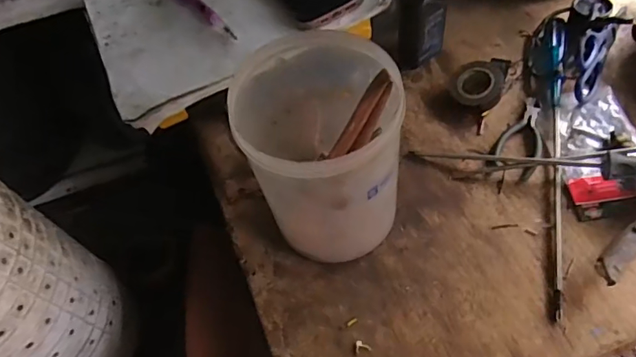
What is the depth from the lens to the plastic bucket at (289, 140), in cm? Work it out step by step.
Edges: (317, 30), (317, 261)
True size across the view: about 21.3 cm
Size in pixels = 261 - 30 = 231 px
Focal length: about 480 px
Distance = focal length * true size / size in pixels = 480 * 21.3 / 231 = 44.3 cm
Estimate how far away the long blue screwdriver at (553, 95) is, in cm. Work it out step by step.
Edges: (551, 13), (551, 321)
True size across the view: about 33.8 cm
Size in pixels = 321 - 13 = 308 px
Distance = focal length * true size / size in pixels = 480 * 33.8 / 308 = 52.7 cm
